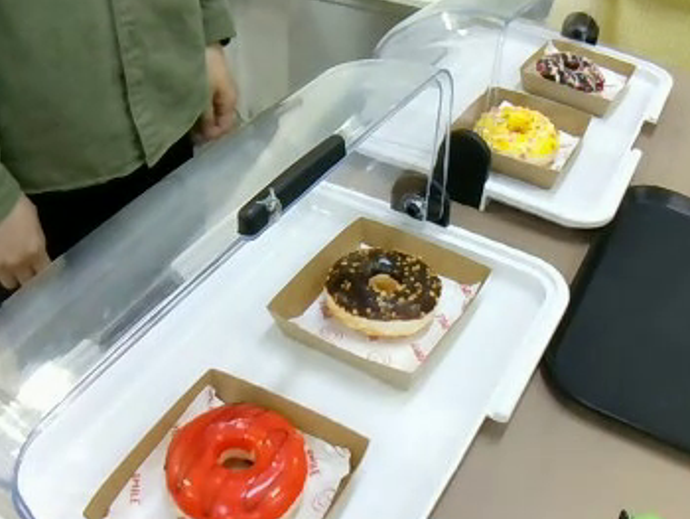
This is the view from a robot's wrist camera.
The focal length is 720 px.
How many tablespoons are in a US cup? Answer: There are 16 tablespoons in one US cup.
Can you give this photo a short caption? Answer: Colorful donuts on display under clear covers
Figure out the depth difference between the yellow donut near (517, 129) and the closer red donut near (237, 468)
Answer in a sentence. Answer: The yellow donut near (517, 129) is farther from the camera than the red donut near (237, 468) by 34.0 cm.
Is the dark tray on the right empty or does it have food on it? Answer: It looks empty
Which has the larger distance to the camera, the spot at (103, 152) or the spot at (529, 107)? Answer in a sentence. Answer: Ranking the spot at (103, 152) and the spot at (529, 107) by depth, the farther comes out as the spot at (529, 107).
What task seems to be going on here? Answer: Probably picking or serving donuts
